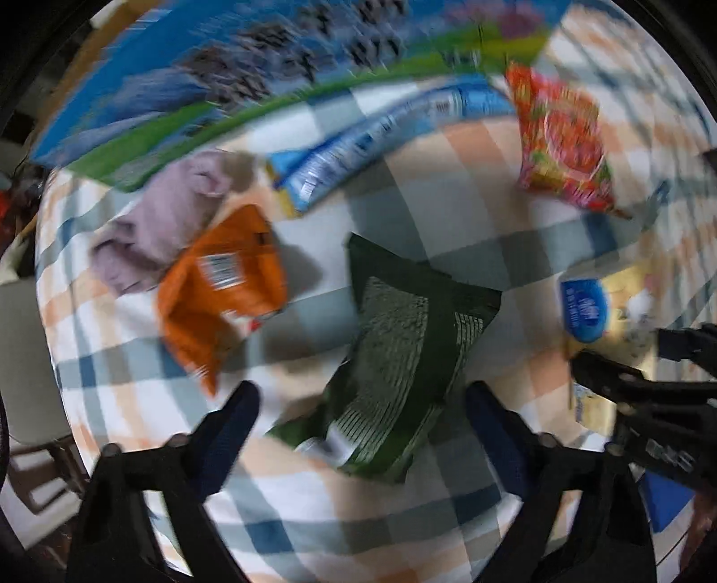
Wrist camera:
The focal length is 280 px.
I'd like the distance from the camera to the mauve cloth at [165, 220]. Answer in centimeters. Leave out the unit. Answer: 12.9
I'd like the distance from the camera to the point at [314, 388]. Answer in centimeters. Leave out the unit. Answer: 14.8
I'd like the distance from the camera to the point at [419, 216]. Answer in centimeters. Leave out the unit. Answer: 14.4
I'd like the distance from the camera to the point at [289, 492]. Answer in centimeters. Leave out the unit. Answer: 15.0
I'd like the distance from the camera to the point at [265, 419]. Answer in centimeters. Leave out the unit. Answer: 15.0
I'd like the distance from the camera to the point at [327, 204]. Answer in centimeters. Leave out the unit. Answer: 14.5
